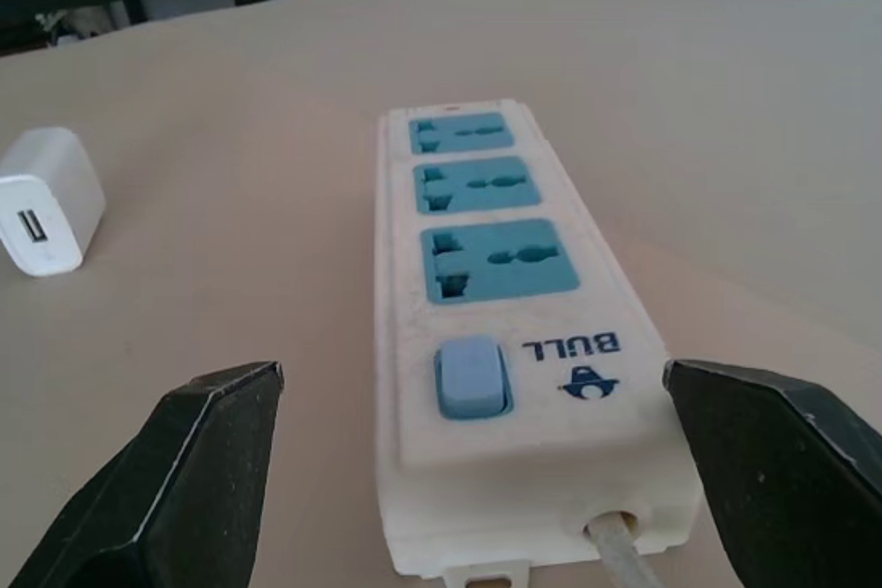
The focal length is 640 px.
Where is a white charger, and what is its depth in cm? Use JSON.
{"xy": [40, 204], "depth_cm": 21.3}
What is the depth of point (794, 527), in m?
0.07
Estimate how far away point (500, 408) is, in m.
0.10
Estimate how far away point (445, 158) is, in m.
0.19
